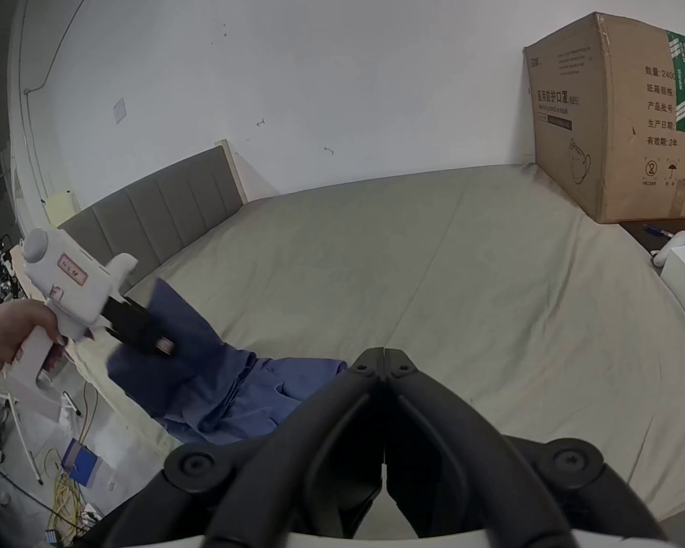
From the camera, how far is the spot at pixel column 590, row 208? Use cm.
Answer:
roughly 46.7 centimetres
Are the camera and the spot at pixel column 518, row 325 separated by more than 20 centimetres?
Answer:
yep
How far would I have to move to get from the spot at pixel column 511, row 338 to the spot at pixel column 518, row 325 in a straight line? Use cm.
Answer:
roughly 2.7 centimetres
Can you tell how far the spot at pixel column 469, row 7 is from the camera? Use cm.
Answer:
roughly 60.2 centimetres
